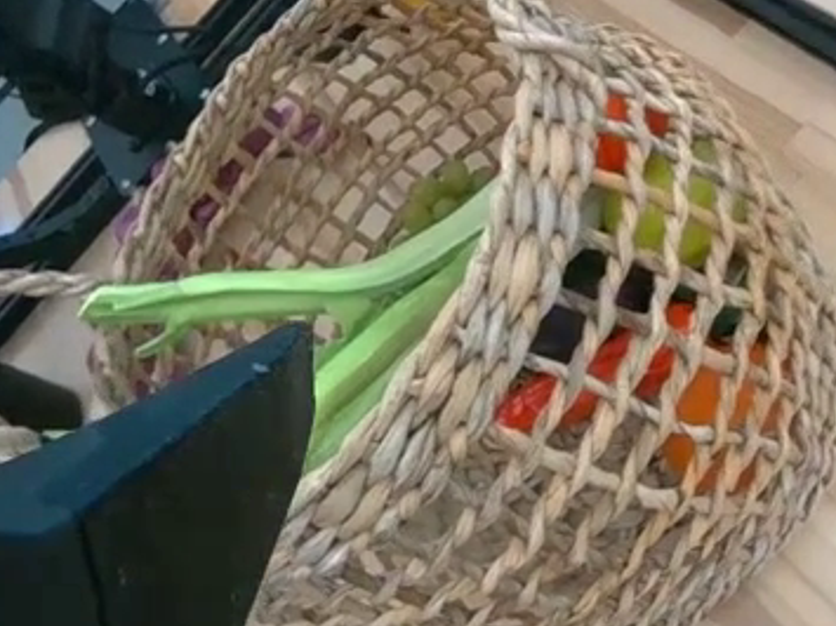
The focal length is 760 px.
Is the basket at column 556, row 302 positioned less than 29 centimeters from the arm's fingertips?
Yes
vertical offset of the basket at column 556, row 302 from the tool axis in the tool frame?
Down by 5.6 centimeters
